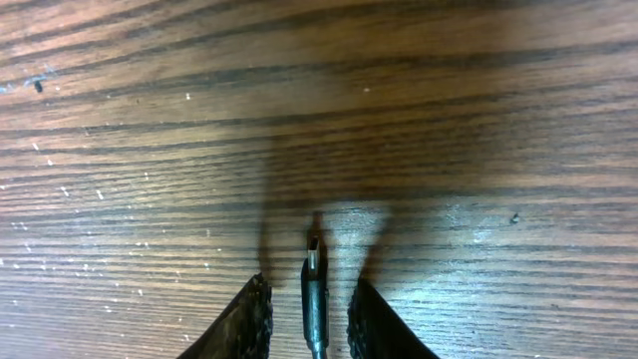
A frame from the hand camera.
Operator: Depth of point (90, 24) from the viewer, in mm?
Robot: It's roughly 72 millimetres from the lens.
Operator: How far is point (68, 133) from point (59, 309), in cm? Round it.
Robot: It comes to 9 centimetres.
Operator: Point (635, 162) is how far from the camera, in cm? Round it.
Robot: Roughly 6 centimetres from the viewpoint.
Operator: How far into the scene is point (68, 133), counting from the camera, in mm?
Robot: It's 89 millimetres away.
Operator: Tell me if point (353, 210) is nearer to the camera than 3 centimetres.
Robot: no
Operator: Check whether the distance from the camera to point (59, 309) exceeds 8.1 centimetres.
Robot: yes
